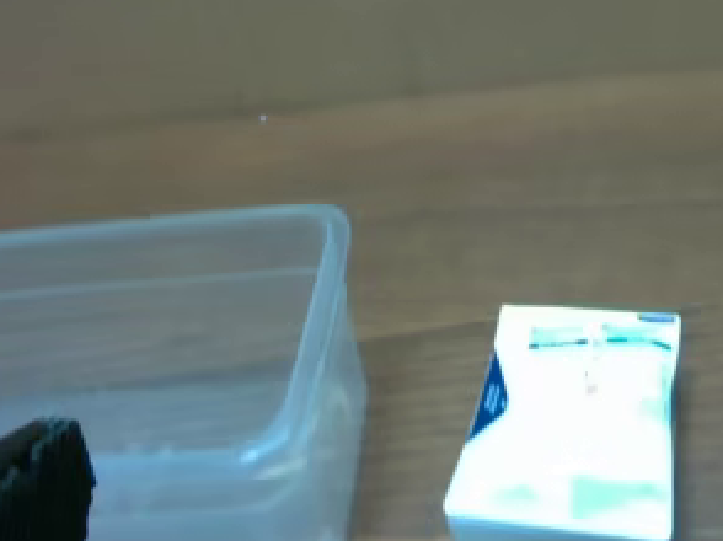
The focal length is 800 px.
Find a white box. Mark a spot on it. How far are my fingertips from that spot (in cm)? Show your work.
Where the fingertips would meet: at (456, 464), depth ≈ 9.5 cm
White box: at (559, 490), depth ≈ 28.5 cm
Forward = object depth - fingertip depth = 28.5 - 9.5 = 19.0 cm
Right of the fingertips ≈ 3.7 cm
Down from the fingertips ≈ 7.9 cm
Straight-line distance = √(forward² + right² + down²) = √(19.0² + 3.7² + 7.9²) = 20.9 cm
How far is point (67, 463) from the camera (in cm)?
9.2
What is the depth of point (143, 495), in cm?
25.5
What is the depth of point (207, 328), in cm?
38.6
